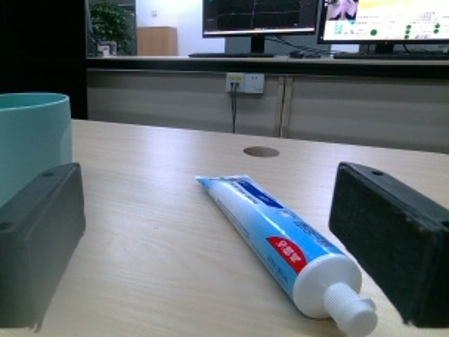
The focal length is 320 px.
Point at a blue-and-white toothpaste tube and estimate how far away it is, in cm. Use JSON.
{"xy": [316, 274], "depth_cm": 15.7}
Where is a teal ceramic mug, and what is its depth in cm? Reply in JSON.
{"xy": [9, 127], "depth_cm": 20.8}
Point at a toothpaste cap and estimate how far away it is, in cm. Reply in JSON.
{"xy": [350, 309], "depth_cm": 14.0}
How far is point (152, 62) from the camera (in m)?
1.38
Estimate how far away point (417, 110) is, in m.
1.23
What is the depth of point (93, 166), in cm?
39.3
